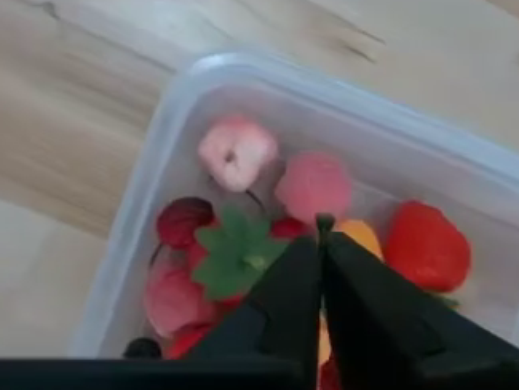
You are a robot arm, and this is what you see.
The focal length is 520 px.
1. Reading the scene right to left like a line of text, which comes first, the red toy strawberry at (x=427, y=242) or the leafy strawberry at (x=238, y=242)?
the red toy strawberry
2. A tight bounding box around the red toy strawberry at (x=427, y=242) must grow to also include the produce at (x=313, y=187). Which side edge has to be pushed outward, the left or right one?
left
